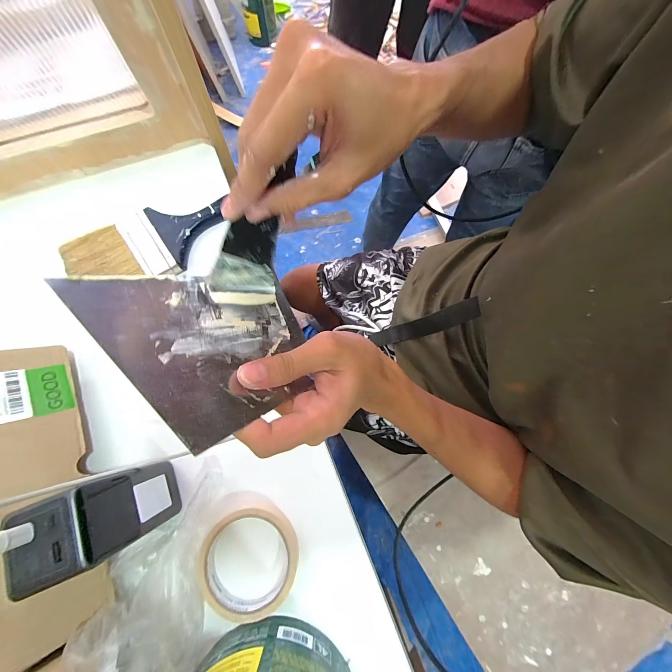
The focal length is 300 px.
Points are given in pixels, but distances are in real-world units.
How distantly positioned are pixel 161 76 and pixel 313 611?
5.469ft

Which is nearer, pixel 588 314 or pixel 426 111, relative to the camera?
pixel 426 111

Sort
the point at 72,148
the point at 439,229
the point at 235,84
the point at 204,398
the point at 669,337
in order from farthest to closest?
the point at 235,84 > the point at 439,229 > the point at 72,148 > the point at 669,337 > the point at 204,398

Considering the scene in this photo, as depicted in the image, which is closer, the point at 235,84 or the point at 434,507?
the point at 434,507

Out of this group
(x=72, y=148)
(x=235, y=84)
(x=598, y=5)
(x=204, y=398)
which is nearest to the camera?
(x=204, y=398)

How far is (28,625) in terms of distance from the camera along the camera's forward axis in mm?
233

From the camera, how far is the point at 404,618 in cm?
91.8

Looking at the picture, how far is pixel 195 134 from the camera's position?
41.2cm

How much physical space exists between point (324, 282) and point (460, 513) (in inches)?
19.10

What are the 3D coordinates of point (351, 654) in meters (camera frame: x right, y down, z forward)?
(0.054, 1.119, 1.039)

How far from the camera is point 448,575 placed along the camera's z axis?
0.471 metres

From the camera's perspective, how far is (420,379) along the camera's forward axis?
1.354 ft

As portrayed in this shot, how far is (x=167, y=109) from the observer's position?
372 mm

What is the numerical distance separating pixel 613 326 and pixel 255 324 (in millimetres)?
243

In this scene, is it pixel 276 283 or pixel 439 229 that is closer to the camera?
pixel 276 283

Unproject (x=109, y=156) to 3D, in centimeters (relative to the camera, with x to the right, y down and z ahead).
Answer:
(-30.4, -24.1, 39.7)

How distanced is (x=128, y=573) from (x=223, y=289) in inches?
11.88

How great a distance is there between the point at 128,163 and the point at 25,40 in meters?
0.183

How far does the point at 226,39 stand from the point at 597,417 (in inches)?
86.20

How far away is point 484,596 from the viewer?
1.518 ft

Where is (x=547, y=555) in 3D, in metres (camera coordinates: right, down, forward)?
(0.188, 0.195, 0.263)

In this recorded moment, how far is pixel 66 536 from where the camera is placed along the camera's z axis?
0.626 feet

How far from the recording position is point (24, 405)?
0.931 feet
